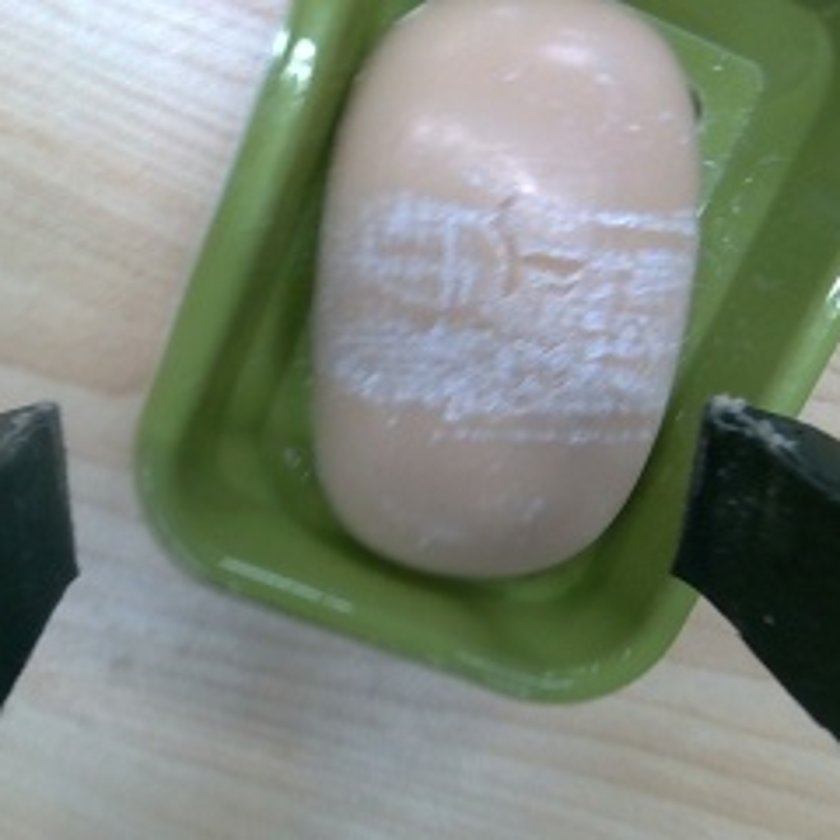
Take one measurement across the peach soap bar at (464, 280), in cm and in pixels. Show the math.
True span: about 5.3 cm
Opposite edges: (320, 266), (686, 304)
Span in pixels = sqrt((686 - 320)^2 + (304 - 266)^2) = 368 px
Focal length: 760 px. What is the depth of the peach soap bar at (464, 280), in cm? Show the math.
Distance = focal length * true span / span in pixels = 760 * 5.3 / 368 = 10.9 cm
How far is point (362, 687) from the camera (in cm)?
16.4
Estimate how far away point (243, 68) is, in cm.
13.5
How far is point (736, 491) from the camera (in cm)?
8.6
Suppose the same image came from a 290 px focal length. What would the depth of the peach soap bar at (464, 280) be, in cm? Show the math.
Distance = focal length * true span / span in pixels = 290 * 5.3 / 368 = 4.2 cm
